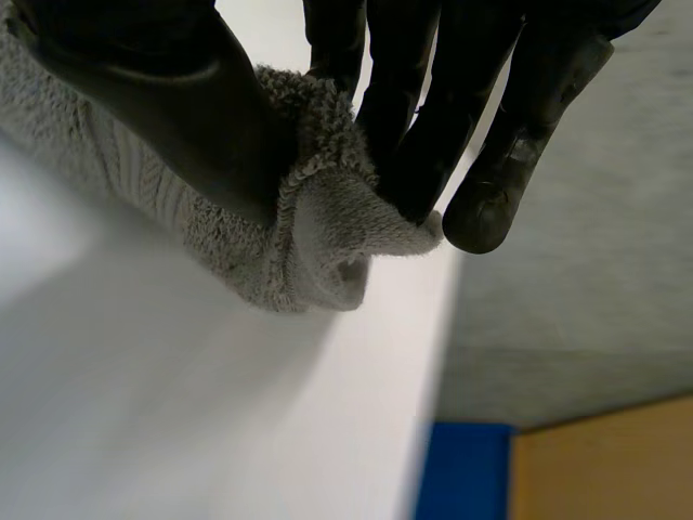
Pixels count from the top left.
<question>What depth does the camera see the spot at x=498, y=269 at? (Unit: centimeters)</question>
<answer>72.1cm</answer>
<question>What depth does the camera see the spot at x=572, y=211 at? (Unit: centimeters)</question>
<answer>62.7cm</answer>
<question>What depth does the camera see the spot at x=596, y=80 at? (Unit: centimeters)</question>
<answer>52.5cm</answer>
